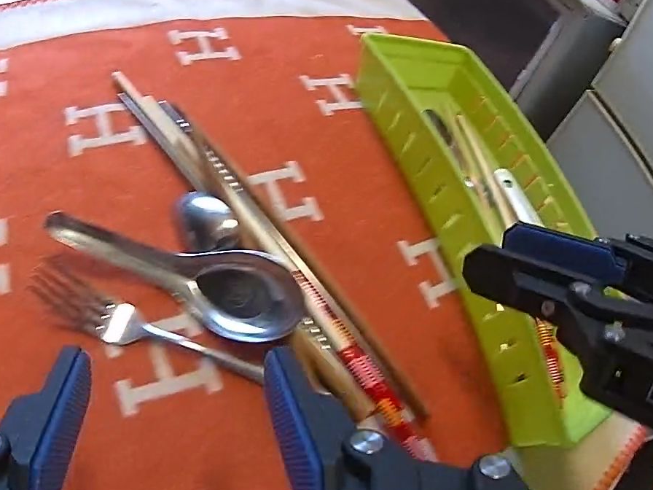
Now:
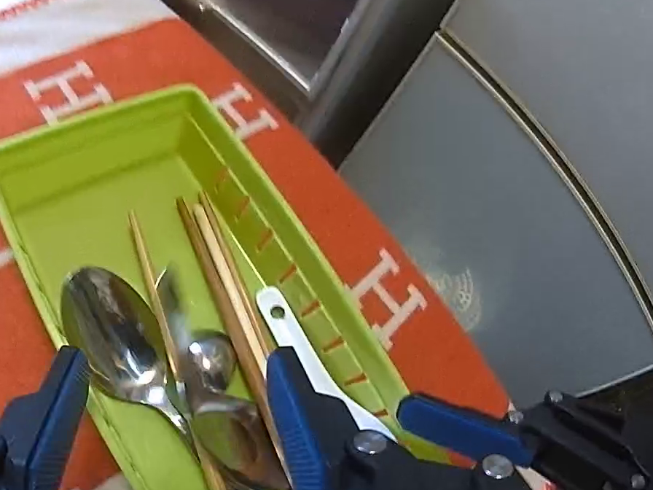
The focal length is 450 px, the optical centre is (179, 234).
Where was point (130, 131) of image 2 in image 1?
[432, 61]
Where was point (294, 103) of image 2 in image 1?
hidden
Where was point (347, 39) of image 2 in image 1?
[522, 86]
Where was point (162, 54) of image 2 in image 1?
[427, 39]
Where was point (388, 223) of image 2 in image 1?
hidden
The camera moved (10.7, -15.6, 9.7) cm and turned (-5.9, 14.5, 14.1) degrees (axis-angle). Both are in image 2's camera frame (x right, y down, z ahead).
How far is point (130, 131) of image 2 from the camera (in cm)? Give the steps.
Same point in image 1: (432, 61)
Lens distortion: too large to triangulate
Estimated depth ≈ 22.5 cm
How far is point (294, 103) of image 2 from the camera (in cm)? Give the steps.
Same point in image 1: hidden, so can't triangulate
Estimated depth ≈ 67.5 cm
